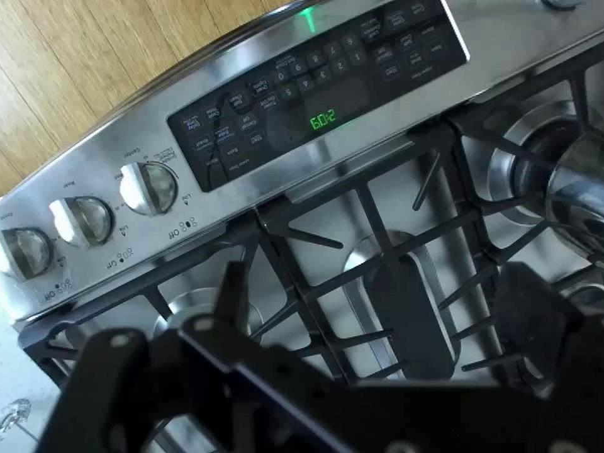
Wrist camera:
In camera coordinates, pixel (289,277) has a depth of 0.52 meters.
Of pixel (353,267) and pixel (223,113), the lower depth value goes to pixel (223,113).
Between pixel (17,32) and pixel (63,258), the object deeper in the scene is pixel (17,32).
